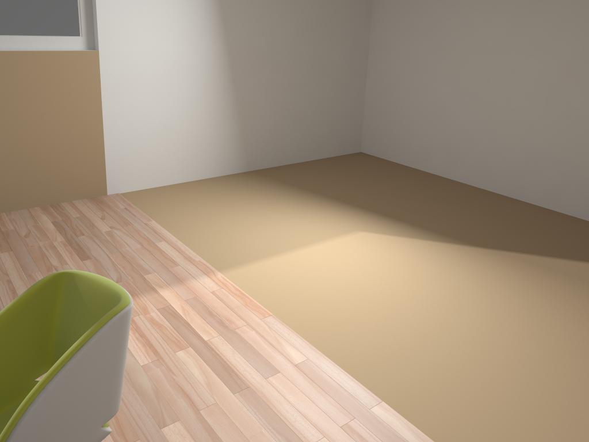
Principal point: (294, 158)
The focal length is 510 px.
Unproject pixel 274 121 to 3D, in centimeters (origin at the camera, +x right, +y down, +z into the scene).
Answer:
(-22, -42, 566)

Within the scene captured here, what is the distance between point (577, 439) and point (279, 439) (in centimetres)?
122

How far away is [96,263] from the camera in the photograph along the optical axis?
11.1 ft

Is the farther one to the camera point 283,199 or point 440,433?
point 283,199

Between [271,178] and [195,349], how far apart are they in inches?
115

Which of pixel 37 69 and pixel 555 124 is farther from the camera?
pixel 555 124

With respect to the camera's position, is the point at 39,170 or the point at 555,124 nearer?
the point at 39,170

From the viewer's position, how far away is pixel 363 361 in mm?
2492

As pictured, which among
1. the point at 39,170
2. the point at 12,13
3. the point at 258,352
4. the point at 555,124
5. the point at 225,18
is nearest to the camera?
the point at 258,352

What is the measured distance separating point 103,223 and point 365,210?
7.28ft

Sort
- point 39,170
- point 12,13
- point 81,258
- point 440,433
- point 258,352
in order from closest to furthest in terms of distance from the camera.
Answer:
1. point 440,433
2. point 258,352
3. point 81,258
4. point 12,13
5. point 39,170

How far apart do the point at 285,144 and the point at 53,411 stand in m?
4.66

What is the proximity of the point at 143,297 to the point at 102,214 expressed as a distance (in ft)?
4.77

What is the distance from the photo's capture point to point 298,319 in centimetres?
283

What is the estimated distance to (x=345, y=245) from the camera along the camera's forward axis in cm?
381

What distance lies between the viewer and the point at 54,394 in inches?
49.9

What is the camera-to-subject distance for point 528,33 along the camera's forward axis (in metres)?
4.71

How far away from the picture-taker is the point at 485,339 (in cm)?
271

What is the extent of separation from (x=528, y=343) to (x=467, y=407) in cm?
69

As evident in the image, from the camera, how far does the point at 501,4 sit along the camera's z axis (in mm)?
4885

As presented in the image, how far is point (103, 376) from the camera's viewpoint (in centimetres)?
140

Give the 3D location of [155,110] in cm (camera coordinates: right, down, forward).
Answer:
(-131, -45, 476)

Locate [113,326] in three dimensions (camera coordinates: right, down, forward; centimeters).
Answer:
(-50, 46, 140)
